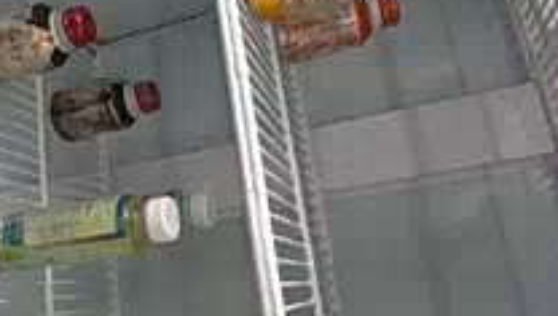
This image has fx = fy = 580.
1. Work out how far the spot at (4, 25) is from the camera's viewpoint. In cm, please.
About 51.2 cm.
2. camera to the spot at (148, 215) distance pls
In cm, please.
Approximately 50.3 cm.
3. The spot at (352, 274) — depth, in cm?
The spot at (352, 274) sits about 74.6 cm away.
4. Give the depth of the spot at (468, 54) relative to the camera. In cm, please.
Roughly 76.6 cm from the viewpoint.
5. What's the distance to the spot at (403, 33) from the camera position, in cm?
The camera is 78.5 cm from the spot at (403, 33).
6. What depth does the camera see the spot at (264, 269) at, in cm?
Looks like 39.7 cm.
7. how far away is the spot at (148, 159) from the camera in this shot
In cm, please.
Depth: 81.0 cm.
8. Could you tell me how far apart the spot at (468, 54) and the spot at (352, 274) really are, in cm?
It comes to 30.8 cm.
